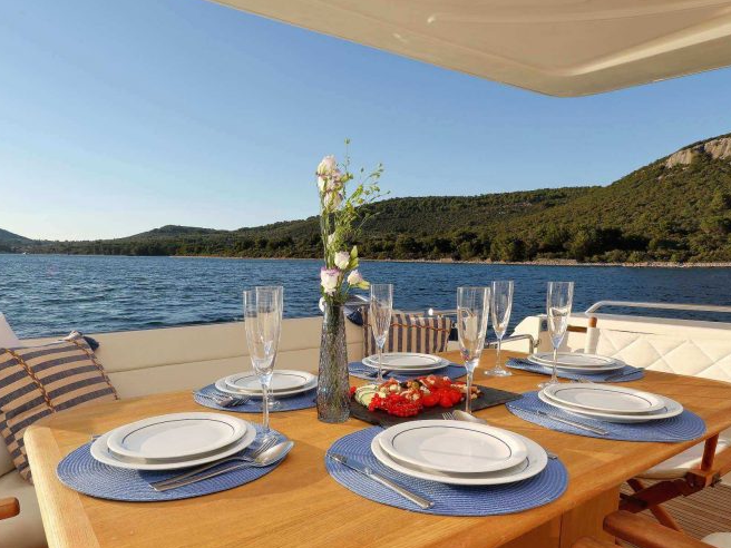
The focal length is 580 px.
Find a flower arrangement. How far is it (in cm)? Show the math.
Pixel: (342, 224)
Endpoints: (338, 302), (347, 142)
Span in the image = √((347 - 338)² + (302 - 142)²) = 160 px
True span ≈ 29.0 cm
Distance from the camera = focal length × true span / span in the image = 580 × 29.0 / 160 = 105.1 cm
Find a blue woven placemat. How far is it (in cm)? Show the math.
Pixel: (441, 491)
Endpoints: (325, 466), (561, 496)
Span in the image = √((561 - 325)² + (496 - 466)²) = 238 px
True span ≈ 34.2 cm
Distance from the camera = focal length × true span / span in the image = 580 × 34.2 / 238 = 83.3 cm
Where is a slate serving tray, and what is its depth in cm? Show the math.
Pixel: (438, 409)
Endpoints: (353, 416), (520, 395)
Span in the image = √((520 - 353)² + (416 - 395)²) = 168 px
True span ≈ 37.8 cm
Distance from the camera = focal length × true span / span in the image = 580 × 37.8 / 168 = 130.5 cm
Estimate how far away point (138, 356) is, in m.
2.209
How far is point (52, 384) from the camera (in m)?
1.725
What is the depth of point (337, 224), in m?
1.049
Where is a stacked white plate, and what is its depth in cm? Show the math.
Pixel: (458, 452)
Endpoints: (372, 443), (545, 461)
Span in the image = √((545 - 372)² + (461 - 443)²) = 174 px
True span ≈ 27.5 cm
Distance from the camera = focal length × true span / span in the image = 580 × 27.5 / 174 = 91.7 cm
